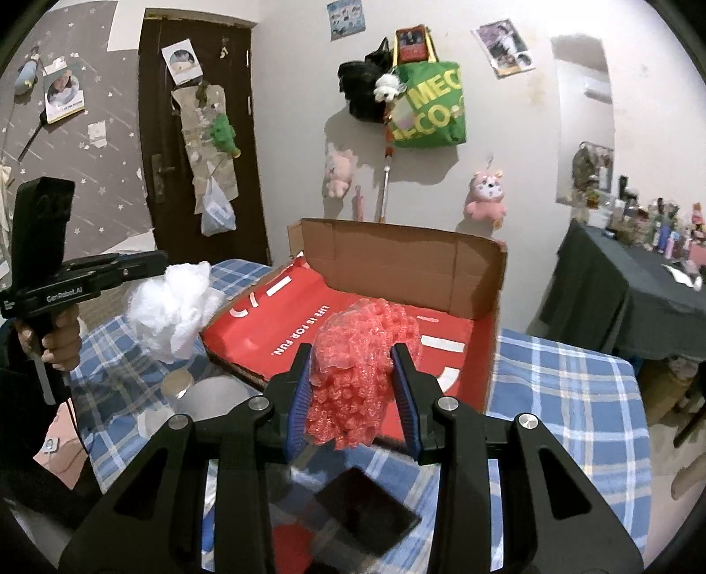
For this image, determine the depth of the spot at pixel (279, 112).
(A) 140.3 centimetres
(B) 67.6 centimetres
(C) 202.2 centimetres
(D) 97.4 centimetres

A

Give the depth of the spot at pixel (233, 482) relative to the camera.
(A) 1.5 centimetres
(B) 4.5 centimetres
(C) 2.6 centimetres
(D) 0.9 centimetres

B

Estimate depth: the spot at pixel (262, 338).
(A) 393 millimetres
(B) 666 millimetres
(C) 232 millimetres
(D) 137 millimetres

A

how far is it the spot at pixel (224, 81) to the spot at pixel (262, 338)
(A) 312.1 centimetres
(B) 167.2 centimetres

B

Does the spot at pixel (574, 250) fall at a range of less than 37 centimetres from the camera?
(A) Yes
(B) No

B

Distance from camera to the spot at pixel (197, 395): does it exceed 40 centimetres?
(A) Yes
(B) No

B

